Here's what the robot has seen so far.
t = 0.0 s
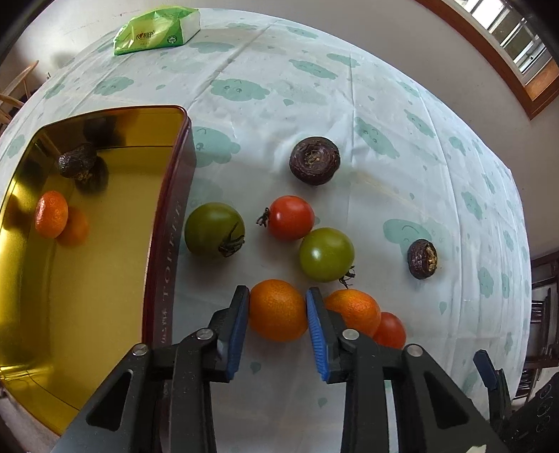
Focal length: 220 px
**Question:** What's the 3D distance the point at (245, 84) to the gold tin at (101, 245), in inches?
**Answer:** 8.6 inches

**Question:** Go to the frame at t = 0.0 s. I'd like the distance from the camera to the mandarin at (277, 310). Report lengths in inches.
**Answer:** 4.3 inches

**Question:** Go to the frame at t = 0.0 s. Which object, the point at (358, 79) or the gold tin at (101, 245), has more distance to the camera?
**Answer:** the point at (358, 79)

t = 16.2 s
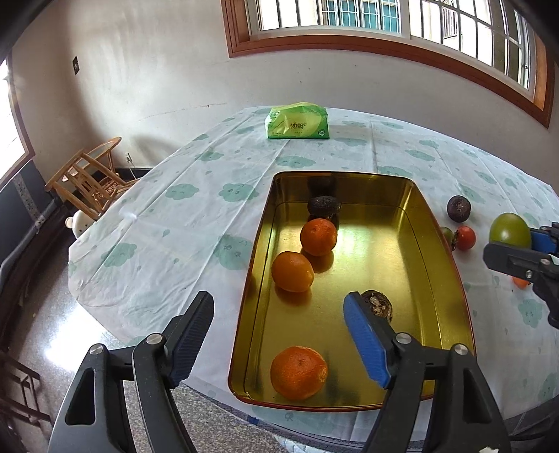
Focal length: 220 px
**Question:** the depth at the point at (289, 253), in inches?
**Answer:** 7.7 inches

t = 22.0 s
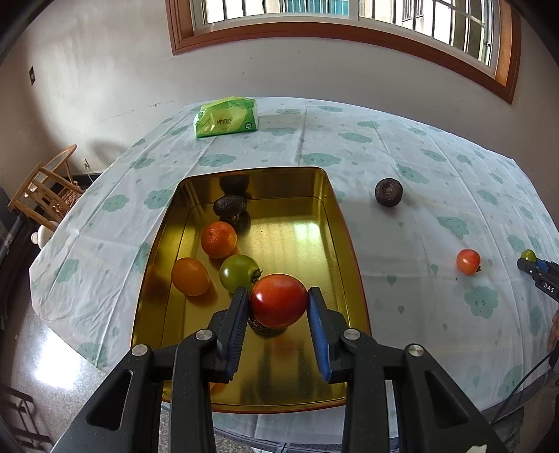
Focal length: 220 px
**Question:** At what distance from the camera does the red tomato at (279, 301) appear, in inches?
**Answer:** 4.2 inches

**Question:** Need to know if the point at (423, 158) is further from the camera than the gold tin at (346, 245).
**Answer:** yes

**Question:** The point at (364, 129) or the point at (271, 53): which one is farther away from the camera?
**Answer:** the point at (271, 53)

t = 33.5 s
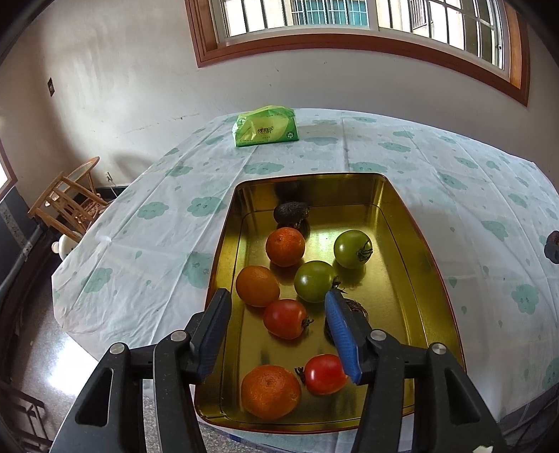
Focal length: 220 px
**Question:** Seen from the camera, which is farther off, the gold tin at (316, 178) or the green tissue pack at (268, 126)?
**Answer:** the green tissue pack

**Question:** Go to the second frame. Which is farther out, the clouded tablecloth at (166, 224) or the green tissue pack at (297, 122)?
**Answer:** the green tissue pack

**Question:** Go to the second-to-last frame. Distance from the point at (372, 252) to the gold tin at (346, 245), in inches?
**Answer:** 2.5 inches

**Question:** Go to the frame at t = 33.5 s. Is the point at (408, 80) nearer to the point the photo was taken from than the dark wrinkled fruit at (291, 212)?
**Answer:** no

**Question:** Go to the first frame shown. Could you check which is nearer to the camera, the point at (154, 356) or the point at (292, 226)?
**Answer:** the point at (154, 356)

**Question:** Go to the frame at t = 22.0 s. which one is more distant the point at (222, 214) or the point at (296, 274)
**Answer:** the point at (222, 214)

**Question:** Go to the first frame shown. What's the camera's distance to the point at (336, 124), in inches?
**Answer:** 8.4 inches

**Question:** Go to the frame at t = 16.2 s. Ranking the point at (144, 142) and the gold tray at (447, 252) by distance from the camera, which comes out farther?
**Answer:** the point at (144, 142)

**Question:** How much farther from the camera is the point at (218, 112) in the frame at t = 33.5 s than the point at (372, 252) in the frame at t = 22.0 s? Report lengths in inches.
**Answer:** 27.7 inches

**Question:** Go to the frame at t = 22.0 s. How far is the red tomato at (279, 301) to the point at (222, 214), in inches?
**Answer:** 6.4 inches

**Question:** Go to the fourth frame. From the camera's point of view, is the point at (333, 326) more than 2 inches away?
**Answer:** yes

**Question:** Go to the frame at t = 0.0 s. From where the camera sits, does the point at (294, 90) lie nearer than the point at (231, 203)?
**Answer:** no

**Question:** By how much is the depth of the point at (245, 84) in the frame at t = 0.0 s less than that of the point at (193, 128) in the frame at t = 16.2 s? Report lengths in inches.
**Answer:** 37.3 inches

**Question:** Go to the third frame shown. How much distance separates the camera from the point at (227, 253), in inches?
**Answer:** 8.5 inches

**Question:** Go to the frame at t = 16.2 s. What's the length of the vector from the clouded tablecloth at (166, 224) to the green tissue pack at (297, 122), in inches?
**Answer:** 12.9 inches

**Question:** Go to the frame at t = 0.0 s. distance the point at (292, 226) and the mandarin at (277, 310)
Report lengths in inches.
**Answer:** 2.1 inches

